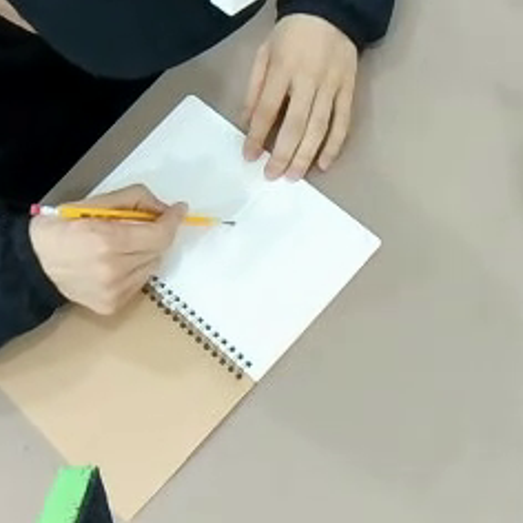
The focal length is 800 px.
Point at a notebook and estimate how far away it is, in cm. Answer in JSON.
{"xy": [127, 391], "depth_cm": 58.2}
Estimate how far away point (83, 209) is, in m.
0.542
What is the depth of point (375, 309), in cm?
57.5
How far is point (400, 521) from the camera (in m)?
0.517
